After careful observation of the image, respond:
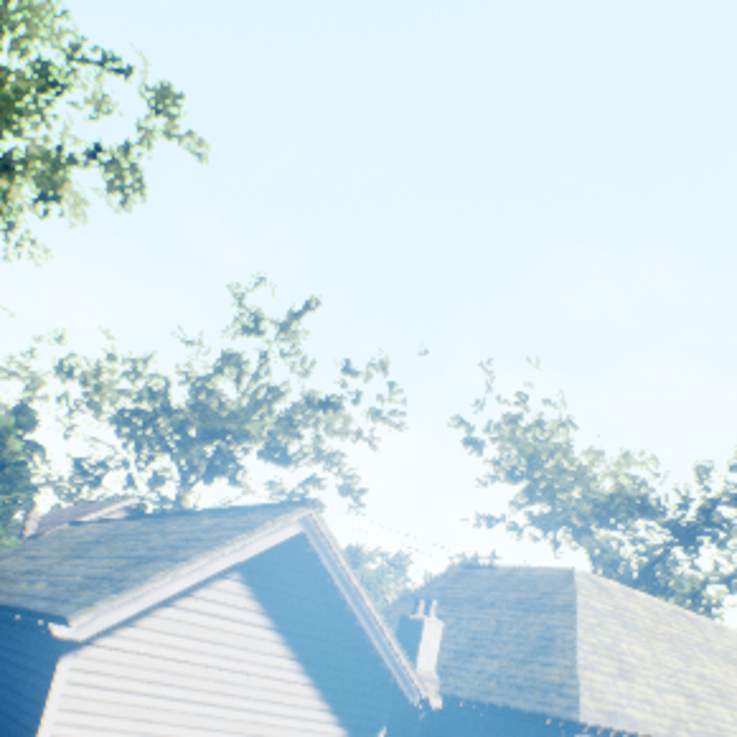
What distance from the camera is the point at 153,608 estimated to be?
10.7 metres

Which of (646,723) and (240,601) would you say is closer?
(240,601)

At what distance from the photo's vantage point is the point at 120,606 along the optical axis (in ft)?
32.6

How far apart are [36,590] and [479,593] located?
1470 cm

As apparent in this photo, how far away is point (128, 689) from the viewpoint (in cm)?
1025

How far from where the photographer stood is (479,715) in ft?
55.9

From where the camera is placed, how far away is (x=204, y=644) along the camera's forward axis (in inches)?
432

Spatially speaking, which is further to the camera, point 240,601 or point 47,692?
point 240,601

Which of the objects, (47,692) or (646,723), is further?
(646,723)

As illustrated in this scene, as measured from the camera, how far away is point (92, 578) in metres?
11.6

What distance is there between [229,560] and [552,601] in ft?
42.5

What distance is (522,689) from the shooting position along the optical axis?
16.7 metres

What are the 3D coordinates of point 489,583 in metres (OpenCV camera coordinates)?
(3.80, 6.85, 24.35)

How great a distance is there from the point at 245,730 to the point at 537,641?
32.8 ft

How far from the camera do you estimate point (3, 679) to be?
1154 cm

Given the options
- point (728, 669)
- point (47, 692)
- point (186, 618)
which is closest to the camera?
point (47, 692)

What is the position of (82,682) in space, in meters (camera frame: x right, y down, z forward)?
(-3.58, 4.02, 9.97)

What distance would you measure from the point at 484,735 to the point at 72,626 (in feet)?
34.9

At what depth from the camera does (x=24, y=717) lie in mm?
10245

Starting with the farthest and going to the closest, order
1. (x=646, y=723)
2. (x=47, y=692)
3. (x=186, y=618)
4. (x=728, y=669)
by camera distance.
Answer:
(x=728, y=669), (x=646, y=723), (x=186, y=618), (x=47, y=692)

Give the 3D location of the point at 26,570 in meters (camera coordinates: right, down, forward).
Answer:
(-6.15, 3.81, 14.86)

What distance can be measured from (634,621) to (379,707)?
40.0 feet

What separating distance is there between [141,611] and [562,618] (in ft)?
41.3
